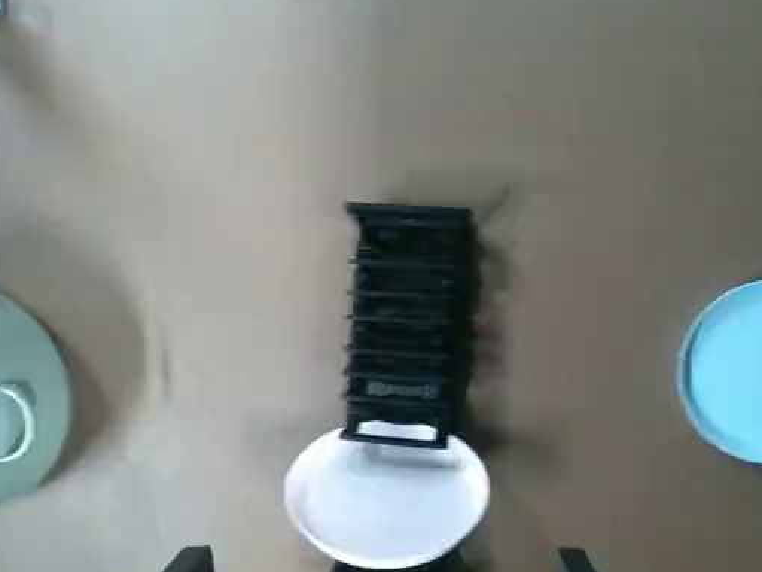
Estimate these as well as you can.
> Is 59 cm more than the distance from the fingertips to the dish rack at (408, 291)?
yep
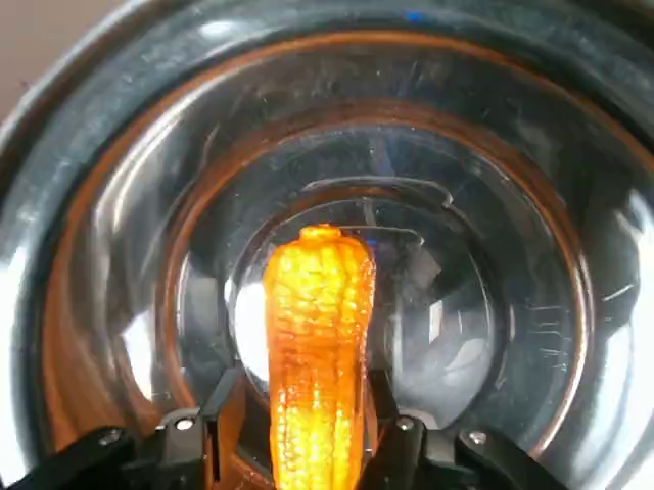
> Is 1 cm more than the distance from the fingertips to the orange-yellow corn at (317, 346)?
nope
